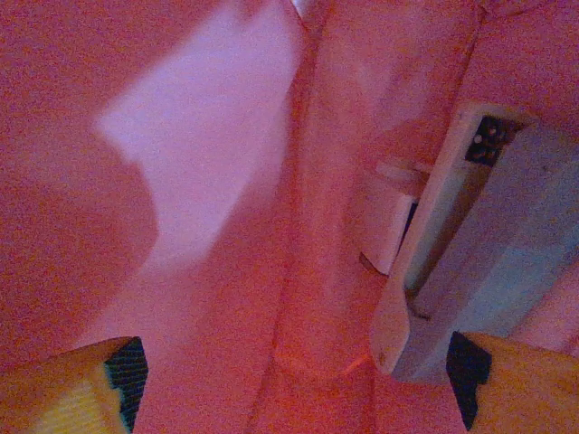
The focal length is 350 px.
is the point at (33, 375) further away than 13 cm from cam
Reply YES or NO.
NO.
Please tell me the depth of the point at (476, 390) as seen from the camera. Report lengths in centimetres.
About 8.1 cm.
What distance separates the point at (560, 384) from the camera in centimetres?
About 6.5 cm.
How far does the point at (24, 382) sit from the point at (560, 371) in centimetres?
About 10.7 cm.
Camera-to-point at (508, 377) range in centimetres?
About 6.9 cm.
